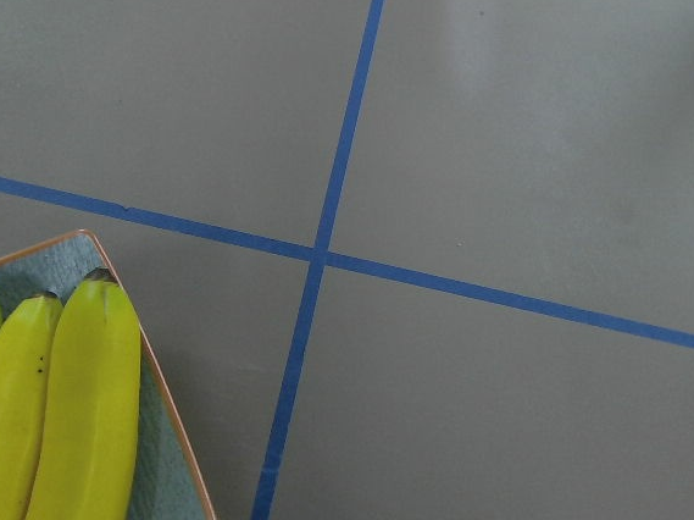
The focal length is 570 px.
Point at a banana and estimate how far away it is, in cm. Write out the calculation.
Position in the image: (90, 422)
Edge pixels: (48, 391), (138, 405)
Size in pixels = sqrt((138 - 48)^2 + (405 - 391)^2) = 91 px
Physical size ≈ 4.1 cm
Depth = focal length * physical size / size in pixels = 570 * 4.1 / 91 = 25.7 cm
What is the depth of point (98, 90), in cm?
41.3
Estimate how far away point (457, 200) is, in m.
0.422
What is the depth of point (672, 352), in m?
0.402
